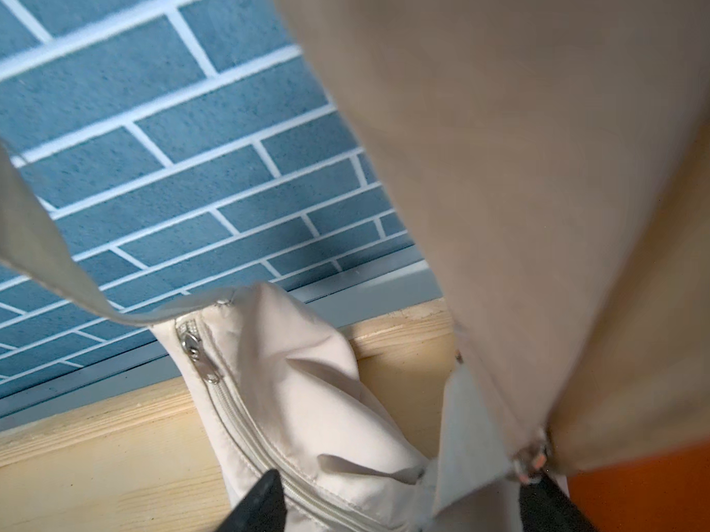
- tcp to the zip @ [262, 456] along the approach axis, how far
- roughly 9.5 cm
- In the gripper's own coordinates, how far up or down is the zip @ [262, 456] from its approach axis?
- down 11.3 cm
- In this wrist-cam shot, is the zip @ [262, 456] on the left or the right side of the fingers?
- left
